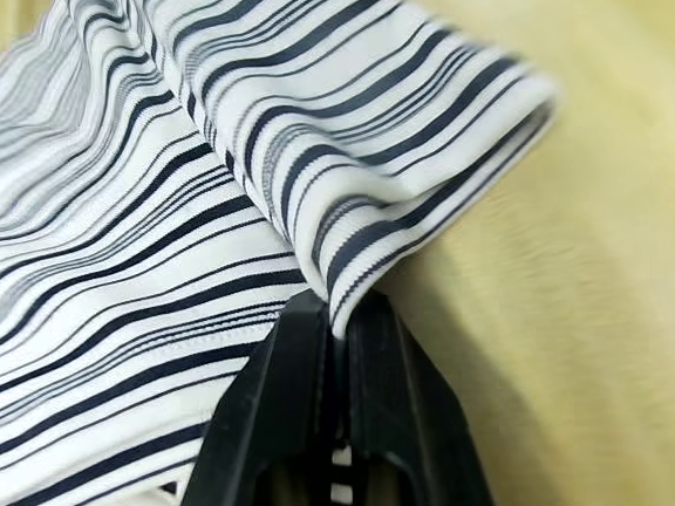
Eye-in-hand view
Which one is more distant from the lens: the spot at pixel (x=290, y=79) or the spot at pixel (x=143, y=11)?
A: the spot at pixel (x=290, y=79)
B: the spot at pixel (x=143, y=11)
B
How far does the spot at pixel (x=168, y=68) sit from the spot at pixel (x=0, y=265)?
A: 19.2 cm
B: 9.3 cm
B
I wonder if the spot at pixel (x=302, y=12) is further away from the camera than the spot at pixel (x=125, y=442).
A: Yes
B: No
A
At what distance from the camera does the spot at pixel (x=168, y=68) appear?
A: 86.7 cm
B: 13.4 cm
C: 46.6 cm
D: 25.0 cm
B
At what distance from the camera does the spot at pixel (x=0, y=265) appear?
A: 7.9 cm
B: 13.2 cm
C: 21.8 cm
B
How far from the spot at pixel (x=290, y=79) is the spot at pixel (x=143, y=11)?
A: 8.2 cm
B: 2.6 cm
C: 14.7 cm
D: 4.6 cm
A
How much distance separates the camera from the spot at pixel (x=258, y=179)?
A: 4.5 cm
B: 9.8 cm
B
